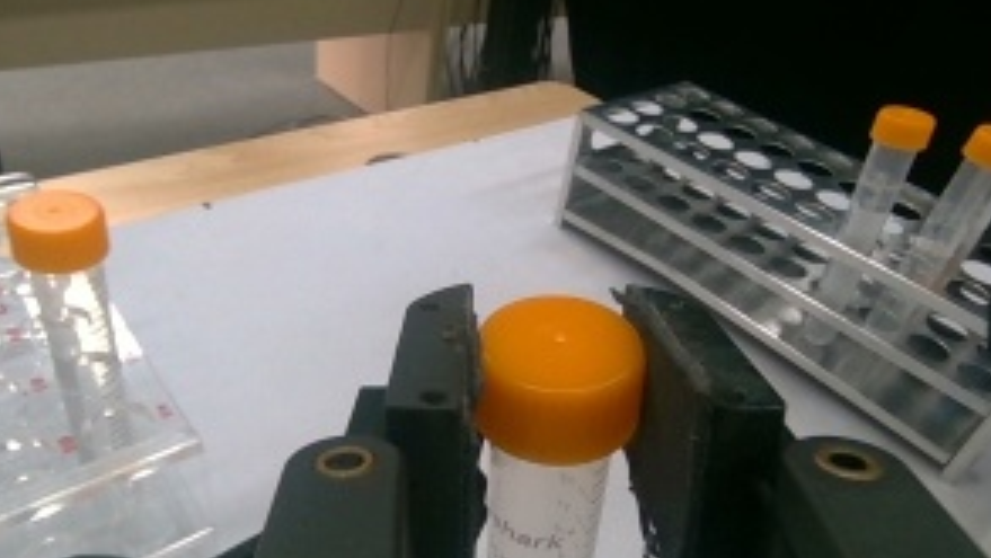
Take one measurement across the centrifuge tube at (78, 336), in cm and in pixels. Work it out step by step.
Real size: about 6.4 cm
Edges: (49, 192), (101, 450)
Apparent size = sqrt((101 - 49)^2 + (450 - 192)^2) = 263 px
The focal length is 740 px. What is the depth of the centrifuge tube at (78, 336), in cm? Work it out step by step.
Depth = focal length * real size / apparent size = 740 * 6.4 / 263 = 18.0 cm
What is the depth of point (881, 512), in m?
0.064
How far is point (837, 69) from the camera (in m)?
1.059
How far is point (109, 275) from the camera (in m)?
0.345
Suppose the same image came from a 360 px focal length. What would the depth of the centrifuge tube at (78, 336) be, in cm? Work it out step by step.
Depth = focal length * real size / apparent size = 360 * 6.4 / 263 = 8.8 cm
